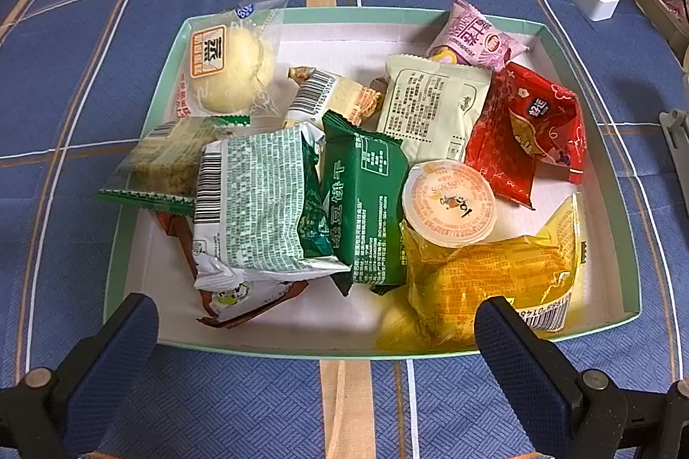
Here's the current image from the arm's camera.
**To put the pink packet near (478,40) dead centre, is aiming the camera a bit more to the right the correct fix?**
yes

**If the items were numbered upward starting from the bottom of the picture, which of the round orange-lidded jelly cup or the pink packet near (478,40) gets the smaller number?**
the round orange-lidded jelly cup

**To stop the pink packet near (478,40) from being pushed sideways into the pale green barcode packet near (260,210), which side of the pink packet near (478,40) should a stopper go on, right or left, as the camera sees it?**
left

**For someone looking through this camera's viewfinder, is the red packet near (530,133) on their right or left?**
right

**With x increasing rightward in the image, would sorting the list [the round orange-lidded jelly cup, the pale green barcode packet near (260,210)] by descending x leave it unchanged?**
yes

